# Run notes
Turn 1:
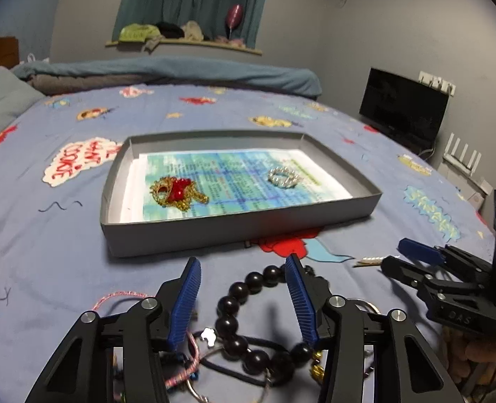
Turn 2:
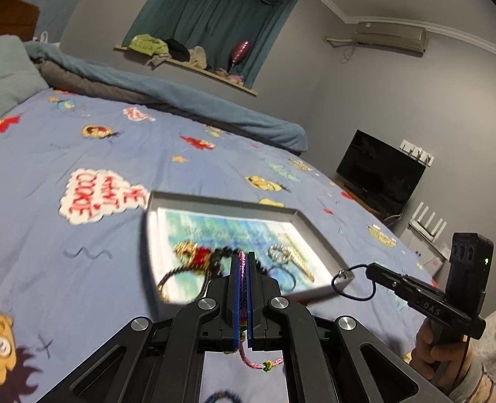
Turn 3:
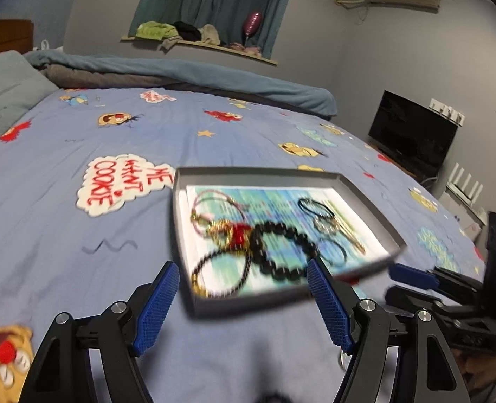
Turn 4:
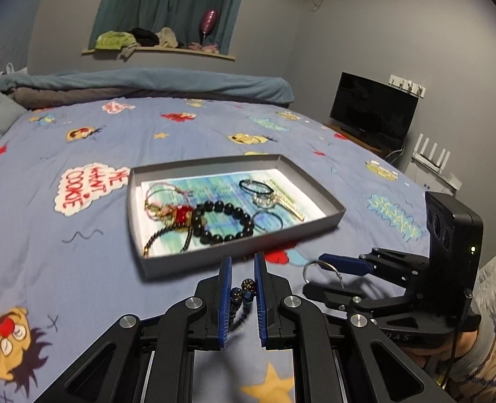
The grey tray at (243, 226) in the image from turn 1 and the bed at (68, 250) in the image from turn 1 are 16 cm apart.
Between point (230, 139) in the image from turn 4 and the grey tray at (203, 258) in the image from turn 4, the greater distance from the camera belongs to point (230, 139) in the image from turn 4.
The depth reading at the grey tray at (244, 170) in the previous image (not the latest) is 32 cm.
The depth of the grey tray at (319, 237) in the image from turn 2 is 39 cm.
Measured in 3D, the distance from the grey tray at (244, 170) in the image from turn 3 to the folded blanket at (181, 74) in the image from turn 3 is 86 cm.
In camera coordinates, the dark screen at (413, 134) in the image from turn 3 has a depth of 120 cm.
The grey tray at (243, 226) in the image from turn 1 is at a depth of 17 cm.
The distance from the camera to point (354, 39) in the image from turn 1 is 153 cm.
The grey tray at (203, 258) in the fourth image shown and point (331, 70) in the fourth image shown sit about 226 cm from each other.
